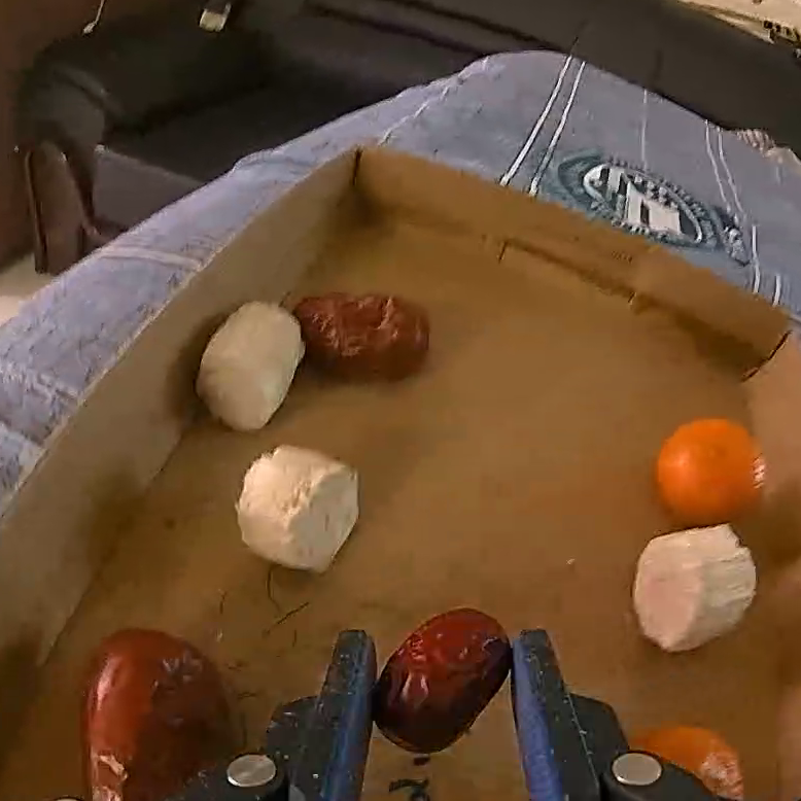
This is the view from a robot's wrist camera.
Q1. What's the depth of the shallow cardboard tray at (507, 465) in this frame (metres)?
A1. Maybe 0.188 m.

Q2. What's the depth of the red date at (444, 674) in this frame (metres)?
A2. Maybe 0.108 m.

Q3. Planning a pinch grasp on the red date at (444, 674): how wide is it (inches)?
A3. It's about 0.7 in across.

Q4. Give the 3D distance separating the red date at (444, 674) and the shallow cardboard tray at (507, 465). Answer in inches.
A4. Around 3.6 in.

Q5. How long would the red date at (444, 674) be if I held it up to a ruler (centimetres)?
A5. Somewhere around 2.9 cm.

